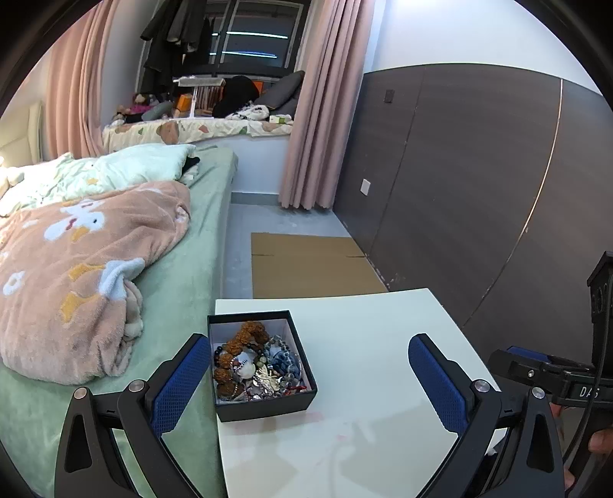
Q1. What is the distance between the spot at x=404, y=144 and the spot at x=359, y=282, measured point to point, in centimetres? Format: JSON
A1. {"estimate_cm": 77.0}

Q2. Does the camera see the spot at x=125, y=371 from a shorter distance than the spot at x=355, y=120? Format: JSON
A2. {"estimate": true}

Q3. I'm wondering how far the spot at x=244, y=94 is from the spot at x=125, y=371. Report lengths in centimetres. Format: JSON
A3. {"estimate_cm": 209.4}

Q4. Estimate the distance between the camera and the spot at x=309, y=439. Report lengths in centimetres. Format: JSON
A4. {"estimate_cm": 21.5}

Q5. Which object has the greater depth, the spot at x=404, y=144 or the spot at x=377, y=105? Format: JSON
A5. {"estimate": "spot at x=377, y=105"}

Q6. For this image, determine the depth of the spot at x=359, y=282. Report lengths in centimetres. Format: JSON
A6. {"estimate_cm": 121.2}

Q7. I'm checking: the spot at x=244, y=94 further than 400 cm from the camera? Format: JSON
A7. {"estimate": false}

